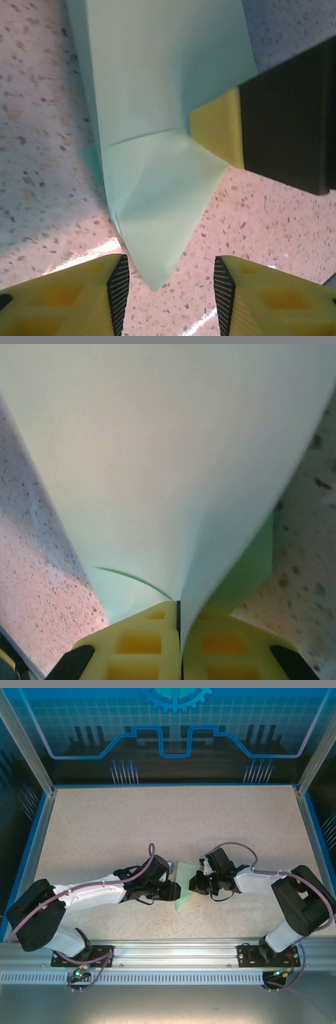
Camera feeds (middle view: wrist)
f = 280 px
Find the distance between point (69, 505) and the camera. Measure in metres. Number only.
0.153
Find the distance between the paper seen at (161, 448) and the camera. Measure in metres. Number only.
0.096
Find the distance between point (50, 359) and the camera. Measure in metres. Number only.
0.130
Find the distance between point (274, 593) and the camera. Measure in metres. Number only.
0.081
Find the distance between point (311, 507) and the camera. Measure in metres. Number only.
0.068
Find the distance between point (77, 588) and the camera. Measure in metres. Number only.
0.174
